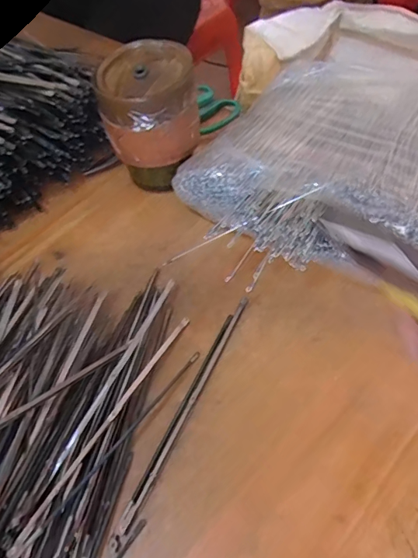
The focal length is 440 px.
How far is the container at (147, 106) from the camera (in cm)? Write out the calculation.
Opposite edges: (142, 39), (158, 192)
Physical size: about 14.2 cm
Size in the image = sqrt((158 - 142)^2 + (192 - 39)^2) = 154 px
Depth = focal length * physical size / size in the image = 440 * 14.2 / 154 = 40.6 cm
